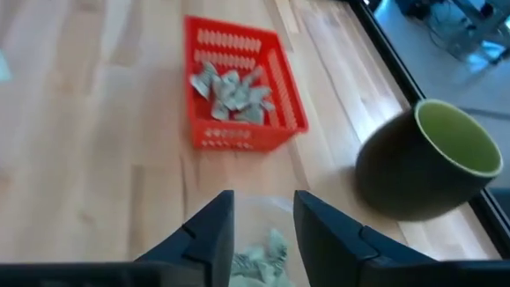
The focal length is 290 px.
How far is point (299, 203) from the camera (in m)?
0.097
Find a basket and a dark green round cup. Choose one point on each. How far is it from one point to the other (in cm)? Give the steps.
Basket: at (240, 47), depth: about 34.7 cm
Dark green round cup: at (430, 159), depth: about 23.2 cm
Offset in the image plane: about 20.6 cm
Depth offset = 34.7 - 23.2 = 11.5 cm
Distance = sqrt(offset in the image plane^2 + depth offset^2) = sqrt(20.6^2 + 11.5^2) = 23.6 cm
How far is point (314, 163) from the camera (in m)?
0.324
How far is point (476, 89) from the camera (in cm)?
251.7
